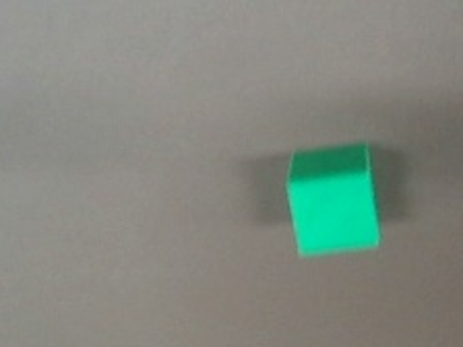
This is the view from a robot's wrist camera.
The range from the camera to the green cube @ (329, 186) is 317 mm.
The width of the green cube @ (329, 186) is 35 mm.
